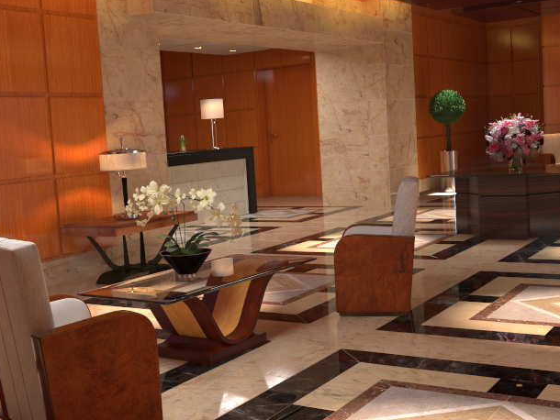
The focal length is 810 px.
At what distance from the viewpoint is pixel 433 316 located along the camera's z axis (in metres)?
5.81

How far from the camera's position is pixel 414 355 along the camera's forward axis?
4.87 metres

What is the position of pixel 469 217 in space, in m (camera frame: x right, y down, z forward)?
(2.24, 0.09, 9.87)

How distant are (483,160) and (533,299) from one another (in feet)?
45.8

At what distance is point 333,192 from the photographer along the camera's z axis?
14.7m

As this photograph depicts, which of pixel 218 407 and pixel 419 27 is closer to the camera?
pixel 218 407

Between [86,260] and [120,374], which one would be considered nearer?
[120,374]

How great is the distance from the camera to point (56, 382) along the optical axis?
132 inches

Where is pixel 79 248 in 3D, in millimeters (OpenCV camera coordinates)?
(-2034, 387, 8123)

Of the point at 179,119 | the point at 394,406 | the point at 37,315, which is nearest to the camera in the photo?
the point at 37,315

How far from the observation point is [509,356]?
15.6ft

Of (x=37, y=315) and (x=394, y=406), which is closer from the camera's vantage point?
(x=37, y=315)

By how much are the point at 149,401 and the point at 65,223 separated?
4618 millimetres

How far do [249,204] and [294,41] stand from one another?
288 centimetres

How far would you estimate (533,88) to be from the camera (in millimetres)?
19527

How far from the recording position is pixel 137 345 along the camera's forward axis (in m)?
3.62

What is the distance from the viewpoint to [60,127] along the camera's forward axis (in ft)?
25.9

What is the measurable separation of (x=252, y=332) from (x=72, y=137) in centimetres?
373

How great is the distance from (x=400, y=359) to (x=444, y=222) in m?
6.61

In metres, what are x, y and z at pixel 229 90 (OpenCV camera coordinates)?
(-1.06, -2.53, 17.14)

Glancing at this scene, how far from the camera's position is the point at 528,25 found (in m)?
19.5

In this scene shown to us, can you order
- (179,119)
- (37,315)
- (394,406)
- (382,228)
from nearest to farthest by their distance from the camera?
1. (37,315)
2. (394,406)
3. (382,228)
4. (179,119)

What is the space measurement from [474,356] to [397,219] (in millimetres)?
1355
